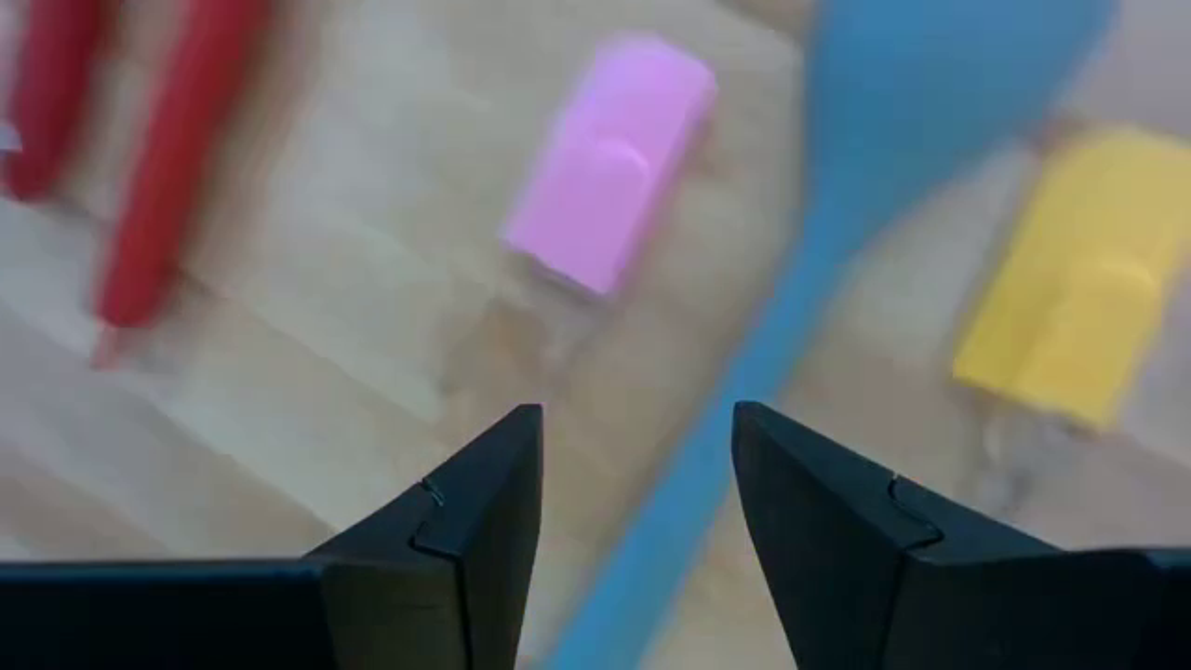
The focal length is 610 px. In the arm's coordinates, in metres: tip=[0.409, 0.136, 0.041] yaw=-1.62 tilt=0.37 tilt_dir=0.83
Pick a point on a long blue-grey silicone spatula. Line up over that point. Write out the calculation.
Long blue-grey silicone spatula: pixel (817, 242)
Going straight down, the gripper lands at: (686, 385)
Error right in the image ≈ 0.029 m
Error up in the image ≈ 0.035 m
Image right, in the arm's axes = (cos(yaw), sin(yaw)) = (cos(-1.62), sin(-1.62)) = (-0.049, -0.999)
Image up, in the arm's axes = (-sin(yaw), cos(yaw)) = (0.999, -0.049)
Move = error right · image right + error up · image up = 0.029 · (-0.049, -0.999) + 0.035 · (0.999, -0.049) = (0.034, -0.031) m
New position = tip + move = (0.409, 0.136) + (0.034, -0.031) = (0.443, 0.105) m
Distance to move = √(0.034² + (-0.031)²) = 0.046 m
Lined up to begin with (within 0.02 m)? 0.046 ≥ 0.02, so no
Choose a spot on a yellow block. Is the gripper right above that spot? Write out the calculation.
Yellow block: pixel (1078, 270)
Going straight down, the gripper lands at: (686, 385)
Error right in the image ≈ 0.081 m
Error up in the image ≈ 0.029 m
Image right, in the arm's axes = (cos(yaw), sin(yaw)) = (cos(-1.62), sin(-1.62)) = (-0.049, -0.999)
Image up, in the arm's axes = (-sin(yaw), cos(yaw)) = (0.999, -0.049)
Move = error right · image right + error up · image up = 0.081 · (-0.049, -0.999) + 0.029 · (0.999, -0.049) = (0.025, -0.082) m
New position = tip + move = (0.409, 0.136) + (0.025, -0.082) = (0.434, 0.054) m
Distance to move = √(0.025² + (-0.082)²) = 0.086 m
Lined up (within 0.02 m)? 0.086 ≥ 0.02, so no
